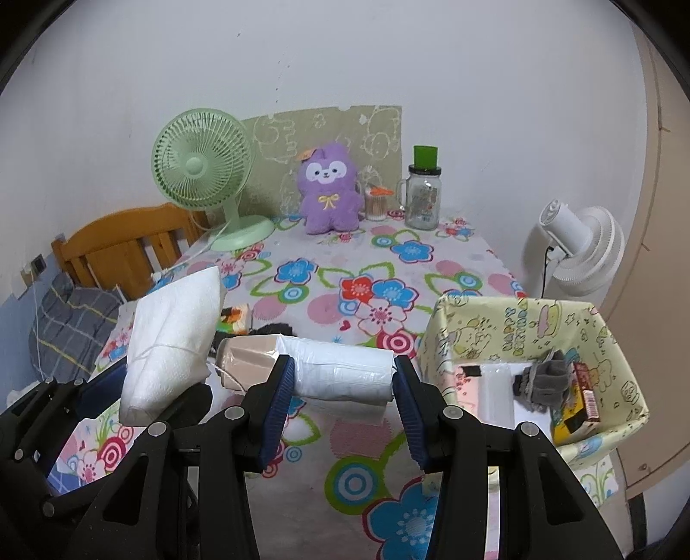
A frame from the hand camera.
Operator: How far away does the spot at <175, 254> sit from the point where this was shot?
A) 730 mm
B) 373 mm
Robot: A
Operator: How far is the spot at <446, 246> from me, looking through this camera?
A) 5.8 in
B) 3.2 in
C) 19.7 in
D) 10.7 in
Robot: C
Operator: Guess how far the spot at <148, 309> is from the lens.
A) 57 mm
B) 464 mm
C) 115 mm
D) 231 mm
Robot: C
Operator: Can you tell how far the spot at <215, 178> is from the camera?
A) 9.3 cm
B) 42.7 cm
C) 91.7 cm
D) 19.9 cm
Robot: B
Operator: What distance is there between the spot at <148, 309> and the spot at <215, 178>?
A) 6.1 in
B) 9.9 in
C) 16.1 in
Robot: C
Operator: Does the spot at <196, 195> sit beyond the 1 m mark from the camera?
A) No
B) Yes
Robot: A
